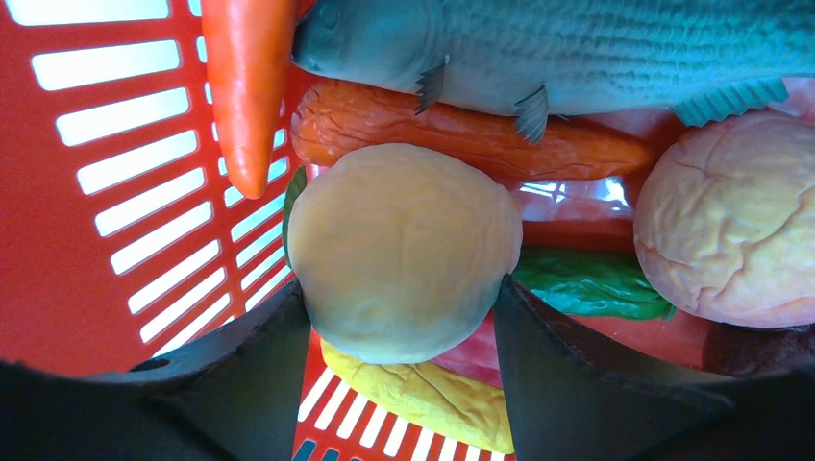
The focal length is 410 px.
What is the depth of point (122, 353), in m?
0.146
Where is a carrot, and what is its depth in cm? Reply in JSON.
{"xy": [245, 86], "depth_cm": 14.3}
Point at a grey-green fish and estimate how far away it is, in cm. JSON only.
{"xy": [539, 47], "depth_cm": 12.6}
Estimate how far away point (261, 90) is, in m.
0.145
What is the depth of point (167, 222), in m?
0.152
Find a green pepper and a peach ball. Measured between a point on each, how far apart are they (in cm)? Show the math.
Green pepper: at (586, 283), depth ≈ 17.3 cm
Peach ball: at (729, 220), depth ≈ 11.8 cm
Difference across the image ≈ 3.1 cm
Depth difference = 17.3 − 11.8 = 5.5 cm
Distance = √(difference across the image² + depth difference²) = √(3.1² + 5.5²) = 6.3 cm
